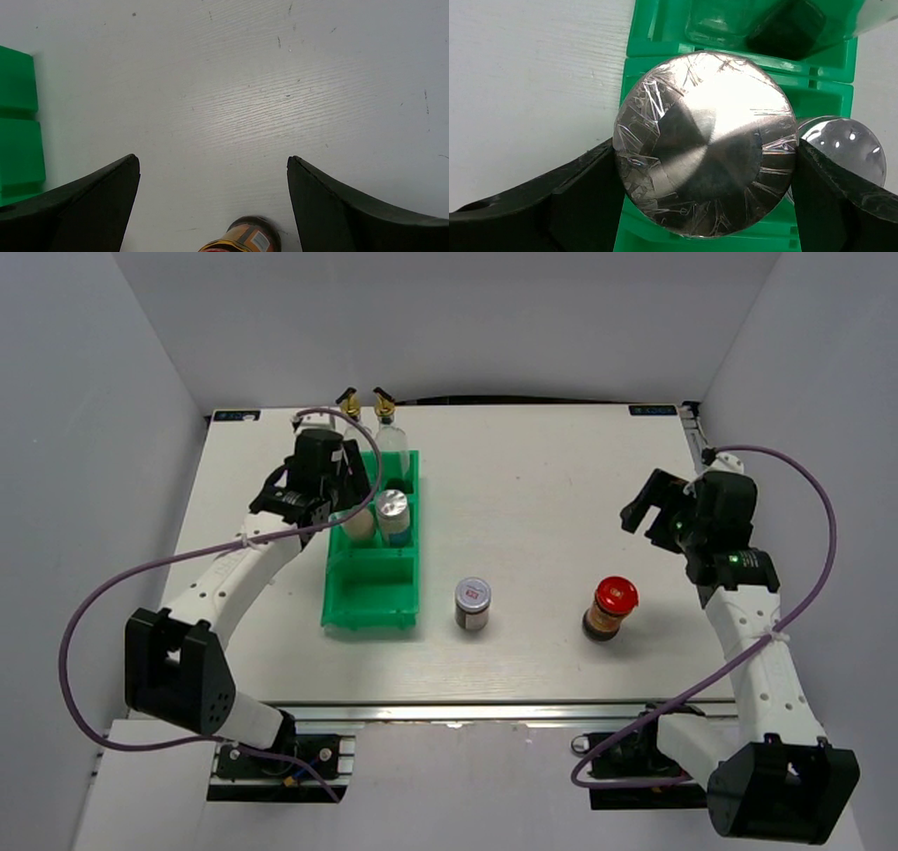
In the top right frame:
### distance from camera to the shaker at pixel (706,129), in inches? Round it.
5 inches

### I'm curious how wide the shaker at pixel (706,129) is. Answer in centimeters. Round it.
7 centimeters

